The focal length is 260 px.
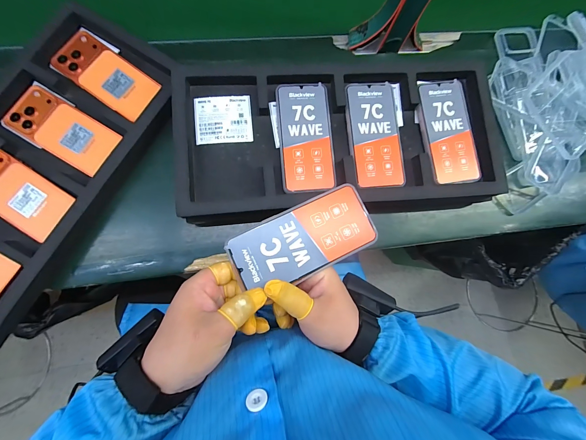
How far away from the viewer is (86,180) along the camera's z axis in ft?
1.221

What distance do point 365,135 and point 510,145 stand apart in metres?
0.303

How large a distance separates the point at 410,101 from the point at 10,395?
5.383 ft

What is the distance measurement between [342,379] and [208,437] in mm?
125

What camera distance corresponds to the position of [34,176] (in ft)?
1.237

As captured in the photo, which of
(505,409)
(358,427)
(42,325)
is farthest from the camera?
(42,325)

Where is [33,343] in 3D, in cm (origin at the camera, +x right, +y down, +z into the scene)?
(-98.6, 47.0, 97.0)

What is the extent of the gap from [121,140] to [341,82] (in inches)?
13.34

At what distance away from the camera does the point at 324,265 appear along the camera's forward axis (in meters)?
0.288

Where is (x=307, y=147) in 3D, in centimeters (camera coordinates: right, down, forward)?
(2.2, -10.8, 37.8)

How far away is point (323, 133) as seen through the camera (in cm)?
38.3

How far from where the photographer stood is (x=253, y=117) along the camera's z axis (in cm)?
38.9

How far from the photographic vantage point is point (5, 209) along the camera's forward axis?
367 mm

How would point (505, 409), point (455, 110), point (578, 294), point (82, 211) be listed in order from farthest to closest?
point (578, 294) > point (455, 110) > point (82, 211) > point (505, 409)

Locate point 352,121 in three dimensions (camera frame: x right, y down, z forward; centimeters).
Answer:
(9.1, -14.9, 38.8)

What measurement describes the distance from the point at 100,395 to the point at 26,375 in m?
1.257

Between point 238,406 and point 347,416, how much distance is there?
0.098 m

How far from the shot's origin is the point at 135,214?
1.332ft

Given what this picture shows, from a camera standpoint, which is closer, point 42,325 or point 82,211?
point 82,211

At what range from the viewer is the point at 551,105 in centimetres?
43.9

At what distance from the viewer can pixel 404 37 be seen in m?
0.443

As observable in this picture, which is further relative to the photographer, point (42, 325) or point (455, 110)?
point (42, 325)

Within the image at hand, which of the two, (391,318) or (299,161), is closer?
(391,318)
